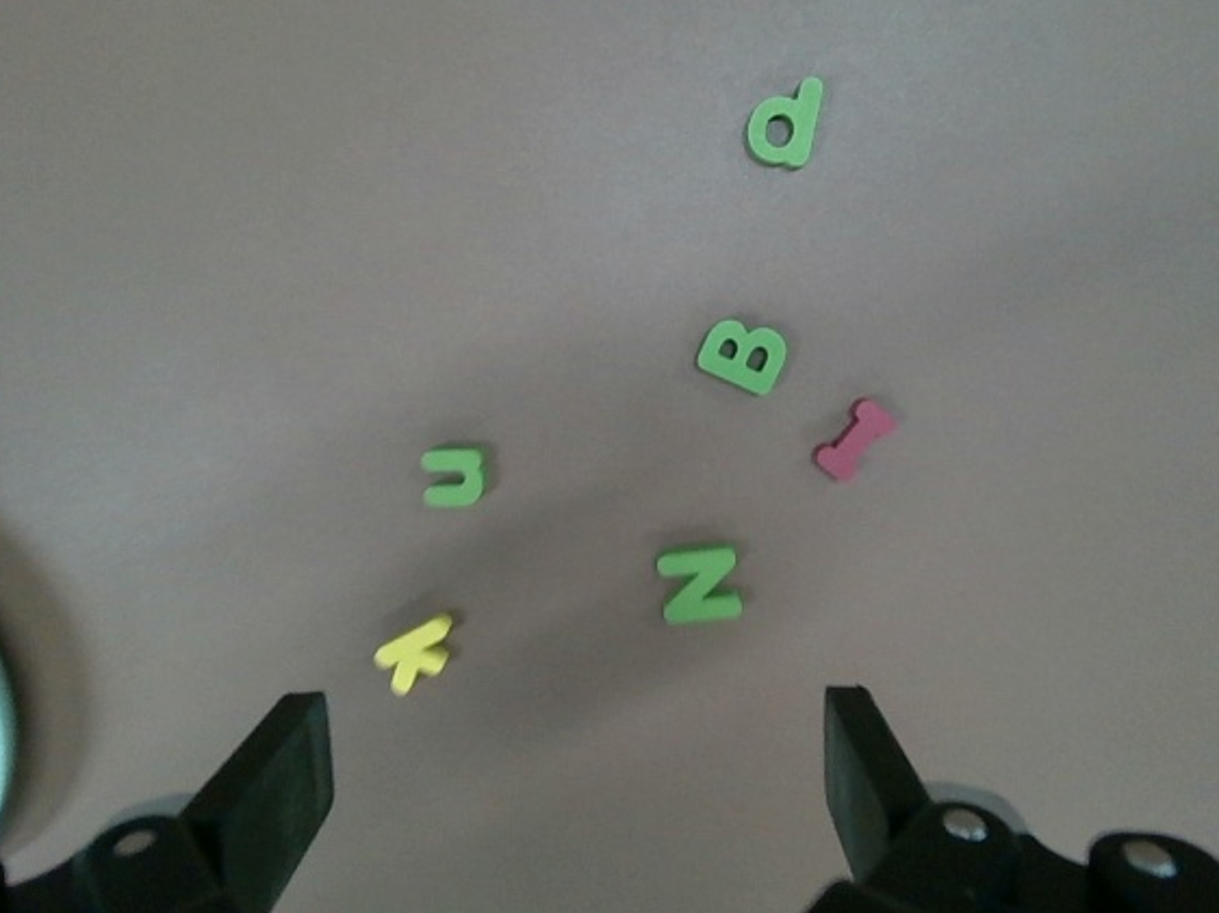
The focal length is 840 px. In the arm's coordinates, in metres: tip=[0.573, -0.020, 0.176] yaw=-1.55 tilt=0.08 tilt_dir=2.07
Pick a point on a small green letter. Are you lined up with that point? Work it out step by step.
Small green letter: at (747, 358)
Going straight down, the gripper lands at: (633, 476)
Error right in the image ≈ 0.045 m
Error up in the image ≈ 0.047 m
Image right, in the arm's axes = (cos(yaw), sin(yaw)) = (cos(-1.55), sin(-1.55)) = (0.021, -1.000)
Image up, in the arm's axes = (-sin(yaw), cos(yaw)) = (1.000, 0.021)
Move = error right * image right + error up * image up = 0.045 * (0.021, -1.000) + 0.047 * (1.000, 0.021) = (0.048, -0.044) m
New position = tip + move = (0.573, -0.020) + (0.048, -0.044) = (0.621, -0.064) m
Length of the move = sqrt(0.048^2 + (-0.044)^2) = 0.065 m
Lined up (within 0.02 m)? 0.065 >= 0.02, so no
